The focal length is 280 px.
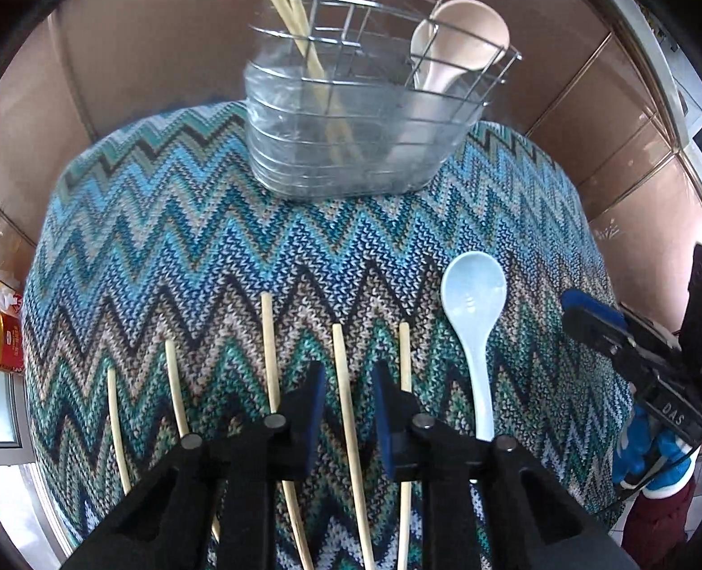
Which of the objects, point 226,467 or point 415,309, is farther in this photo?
point 415,309

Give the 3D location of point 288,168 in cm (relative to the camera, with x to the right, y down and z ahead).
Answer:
(-3.6, -6.7, 14.6)

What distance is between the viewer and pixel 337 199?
0.589 ft

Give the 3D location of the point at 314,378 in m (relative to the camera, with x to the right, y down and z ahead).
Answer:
(-0.015, 0.037, 0.105)

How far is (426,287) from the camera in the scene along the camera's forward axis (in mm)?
170

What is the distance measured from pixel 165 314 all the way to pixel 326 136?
129 millimetres

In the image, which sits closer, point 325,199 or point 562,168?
point 325,199

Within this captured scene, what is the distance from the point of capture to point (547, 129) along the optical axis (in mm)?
293

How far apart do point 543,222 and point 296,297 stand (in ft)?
0.814

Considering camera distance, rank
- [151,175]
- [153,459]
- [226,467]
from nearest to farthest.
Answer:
1. [226,467]
2. [153,459]
3. [151,175]

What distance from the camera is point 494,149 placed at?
246mm

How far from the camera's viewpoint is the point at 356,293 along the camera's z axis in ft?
0.520

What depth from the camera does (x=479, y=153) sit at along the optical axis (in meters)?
0.238

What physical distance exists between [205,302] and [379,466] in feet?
0.431

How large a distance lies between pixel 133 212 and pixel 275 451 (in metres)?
0.180

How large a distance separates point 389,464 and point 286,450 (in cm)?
3.0

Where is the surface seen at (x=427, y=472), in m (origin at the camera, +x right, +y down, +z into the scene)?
(0.020, 0.048, 0.057)

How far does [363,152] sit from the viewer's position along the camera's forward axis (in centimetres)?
14.3

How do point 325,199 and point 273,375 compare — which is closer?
point 273,375

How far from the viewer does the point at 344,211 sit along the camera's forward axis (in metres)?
0.177

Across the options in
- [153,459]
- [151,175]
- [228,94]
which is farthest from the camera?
[228,94]

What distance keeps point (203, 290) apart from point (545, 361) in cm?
24.6

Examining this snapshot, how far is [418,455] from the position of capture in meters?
0.067
